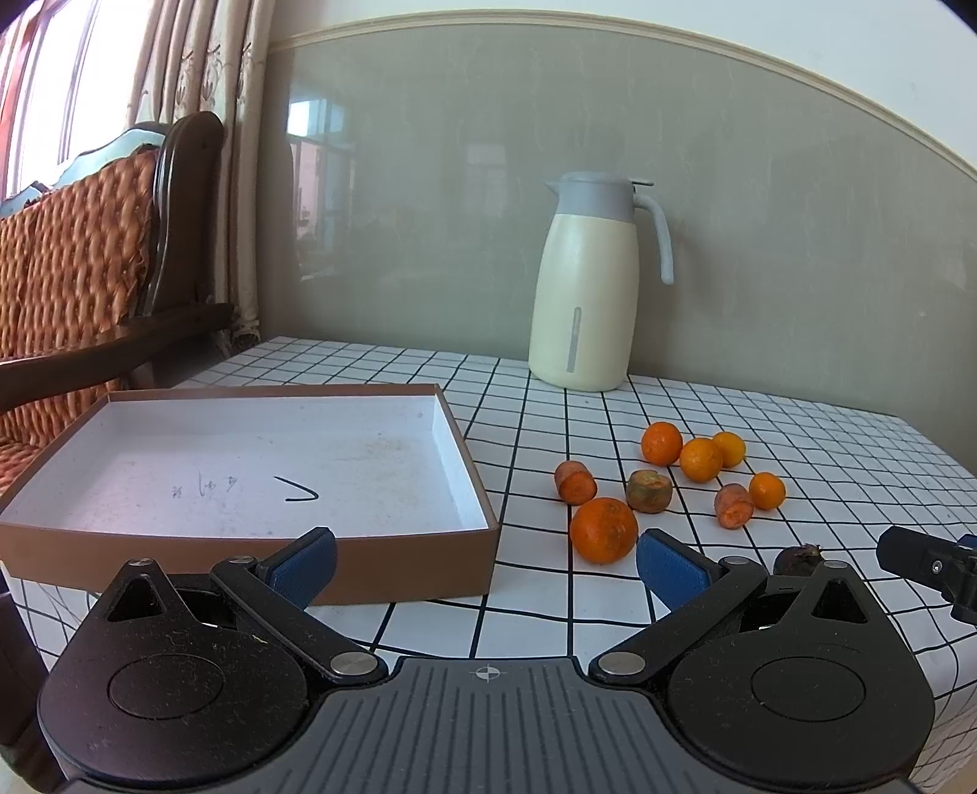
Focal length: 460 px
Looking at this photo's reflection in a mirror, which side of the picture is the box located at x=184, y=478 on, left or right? Right.
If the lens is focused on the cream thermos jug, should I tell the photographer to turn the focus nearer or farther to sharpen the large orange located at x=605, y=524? Nearer.
